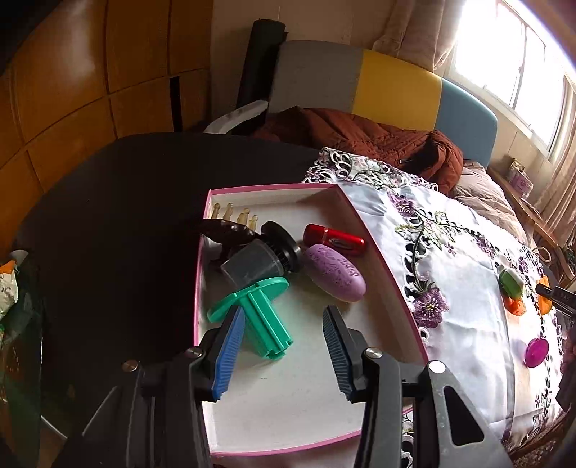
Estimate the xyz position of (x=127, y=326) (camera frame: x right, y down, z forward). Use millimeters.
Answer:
(-163, 79, 181)

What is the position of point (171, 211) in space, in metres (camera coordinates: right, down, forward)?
(-0.166, -0.060, 0.295)

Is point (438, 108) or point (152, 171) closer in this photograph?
point (152, 171)

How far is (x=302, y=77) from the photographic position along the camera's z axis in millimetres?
743

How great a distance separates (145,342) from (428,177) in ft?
2.601

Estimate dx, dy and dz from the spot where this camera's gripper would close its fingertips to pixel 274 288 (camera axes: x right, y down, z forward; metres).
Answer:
(-0.007, -0.003, 0.060)

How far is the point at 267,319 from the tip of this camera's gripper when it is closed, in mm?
40

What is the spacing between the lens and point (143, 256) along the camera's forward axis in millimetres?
240

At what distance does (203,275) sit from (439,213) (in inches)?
17.02

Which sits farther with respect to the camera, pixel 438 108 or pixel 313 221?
pixel 438 108

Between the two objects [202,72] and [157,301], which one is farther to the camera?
[202,72]

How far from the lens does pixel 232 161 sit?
0.399 m

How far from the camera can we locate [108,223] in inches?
10.70

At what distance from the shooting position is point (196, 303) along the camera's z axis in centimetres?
17.2

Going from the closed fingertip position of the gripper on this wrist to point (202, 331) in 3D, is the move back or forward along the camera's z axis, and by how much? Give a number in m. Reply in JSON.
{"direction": "forward", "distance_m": 0.036}

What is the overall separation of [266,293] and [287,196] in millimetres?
168

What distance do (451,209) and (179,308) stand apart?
0.538m

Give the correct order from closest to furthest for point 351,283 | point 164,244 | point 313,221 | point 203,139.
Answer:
1. point 351,283
2. point 164,244
3. point 313,221
4. point 203,139

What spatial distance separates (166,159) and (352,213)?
40.1 centimetres

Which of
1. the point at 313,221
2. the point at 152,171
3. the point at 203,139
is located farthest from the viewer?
the point at 203,139

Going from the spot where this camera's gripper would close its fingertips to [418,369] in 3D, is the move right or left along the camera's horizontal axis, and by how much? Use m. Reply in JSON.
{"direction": "right", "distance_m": 0.053}

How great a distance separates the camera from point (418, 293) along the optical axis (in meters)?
0.235

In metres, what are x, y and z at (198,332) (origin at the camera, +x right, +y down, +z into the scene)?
(-0.068, 0.065, 0.160)

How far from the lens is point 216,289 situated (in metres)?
0.214

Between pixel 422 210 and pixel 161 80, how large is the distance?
1.148 m

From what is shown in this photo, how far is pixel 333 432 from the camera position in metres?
0.132

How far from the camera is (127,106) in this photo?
58.7 cm
